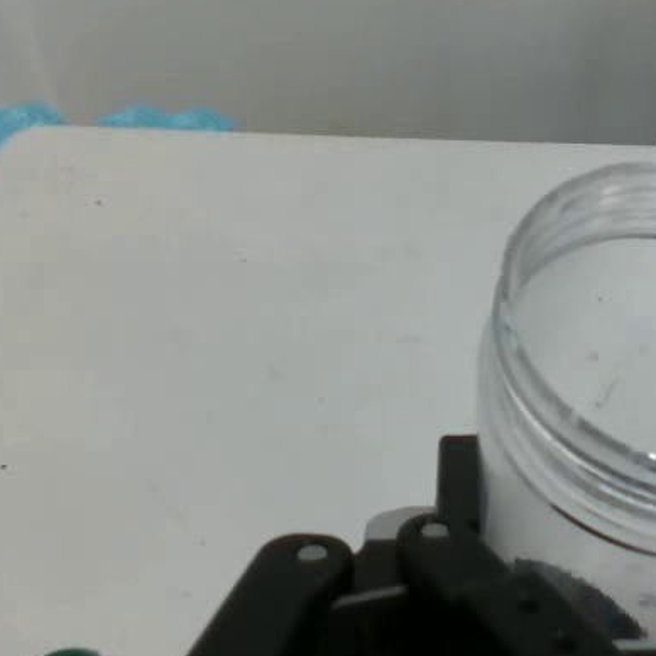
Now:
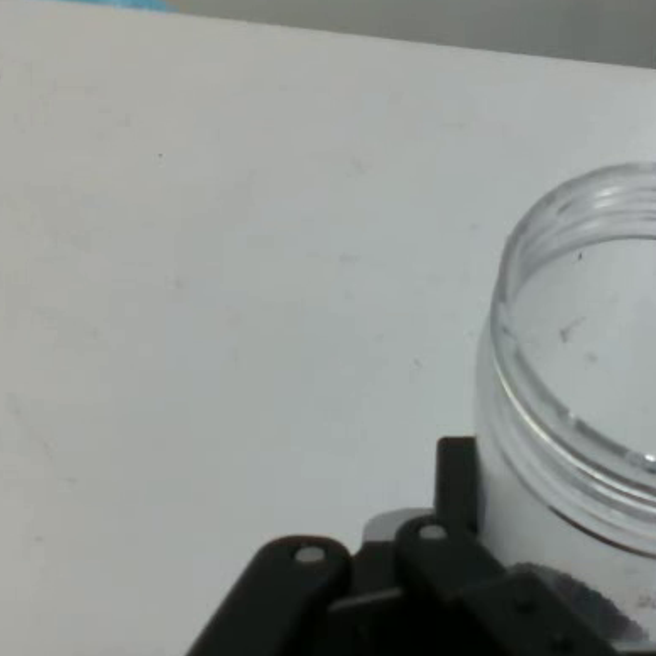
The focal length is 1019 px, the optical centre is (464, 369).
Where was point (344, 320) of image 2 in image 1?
[412, 390]
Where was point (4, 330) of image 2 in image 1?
[133, 419]
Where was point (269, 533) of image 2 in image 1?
hidden
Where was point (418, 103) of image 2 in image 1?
[458, 193]
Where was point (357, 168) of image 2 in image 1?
[411, 255]
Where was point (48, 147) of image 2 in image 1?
[149, 258]
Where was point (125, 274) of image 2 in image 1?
[227, 363]
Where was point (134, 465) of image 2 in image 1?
[253, 525]
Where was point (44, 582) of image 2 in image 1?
[192, 626]
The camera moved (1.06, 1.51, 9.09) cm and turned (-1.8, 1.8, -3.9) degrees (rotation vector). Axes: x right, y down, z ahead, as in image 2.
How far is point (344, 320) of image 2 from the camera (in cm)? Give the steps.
Same point in image 1: (412, 390)
Lens distortion: small
Corrected for the turn = (412, 390) rotated by (1.8, -1.8, 3.9) degrees = (380, 353)
Disparity in x = 380 − 344 = 36 px
Pixels from centre = 380 − 464 = -84 px
Depth = (focal length × move right − pixels from centre × move ahead) / disparity = (1019 × 1.06 − (-84) × 9.09) / 36 = (1080.14 − (-763.56)) / 36 = 1843.7 / 36 = 51.2 cm
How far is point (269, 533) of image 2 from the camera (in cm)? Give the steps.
Same point in image 1: hidden, so can't triangulate
Depth ≈ 43.5 cm
